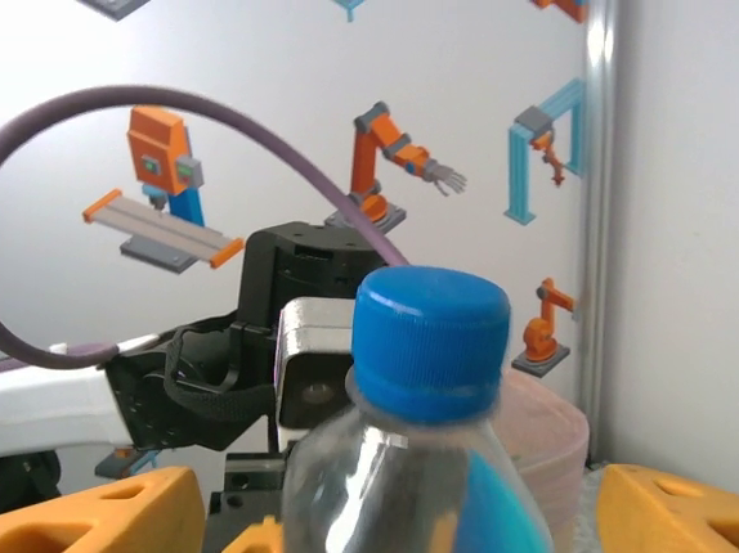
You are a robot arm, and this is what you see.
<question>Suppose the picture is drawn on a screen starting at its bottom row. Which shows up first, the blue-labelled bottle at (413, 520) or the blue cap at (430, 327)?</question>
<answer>The blue-labelled bottle</answer>
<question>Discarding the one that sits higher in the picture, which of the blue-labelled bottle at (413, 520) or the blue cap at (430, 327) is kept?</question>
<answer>The blue-labelled bottle</answer>
